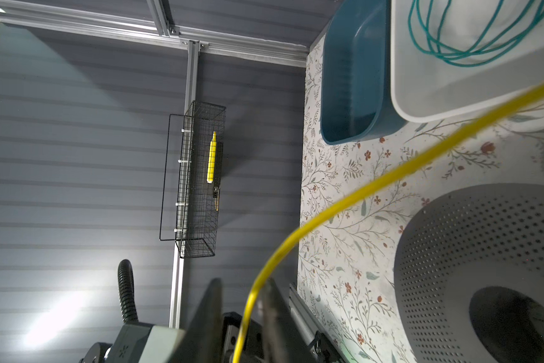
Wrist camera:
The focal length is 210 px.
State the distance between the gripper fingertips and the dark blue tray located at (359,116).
~16.7 in
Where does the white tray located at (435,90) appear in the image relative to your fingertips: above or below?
above
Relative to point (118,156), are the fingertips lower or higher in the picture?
lower
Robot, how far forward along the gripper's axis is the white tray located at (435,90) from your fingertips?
~8.3 in
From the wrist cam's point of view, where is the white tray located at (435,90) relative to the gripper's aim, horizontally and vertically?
right by 9.5 in; up by 2.0 in
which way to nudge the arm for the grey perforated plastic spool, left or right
right
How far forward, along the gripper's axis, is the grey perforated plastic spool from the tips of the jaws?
~2.6 in
